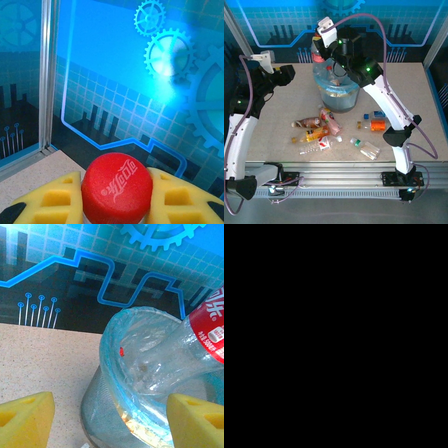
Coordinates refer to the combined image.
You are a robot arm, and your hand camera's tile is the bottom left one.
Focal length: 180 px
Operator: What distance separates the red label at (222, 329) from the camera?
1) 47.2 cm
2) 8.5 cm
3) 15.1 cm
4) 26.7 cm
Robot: 3
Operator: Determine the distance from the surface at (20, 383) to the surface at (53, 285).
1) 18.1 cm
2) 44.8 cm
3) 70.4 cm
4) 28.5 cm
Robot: 4
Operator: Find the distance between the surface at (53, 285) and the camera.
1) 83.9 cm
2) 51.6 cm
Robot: 2
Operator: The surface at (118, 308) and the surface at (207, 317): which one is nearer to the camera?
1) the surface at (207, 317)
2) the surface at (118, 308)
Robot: 1
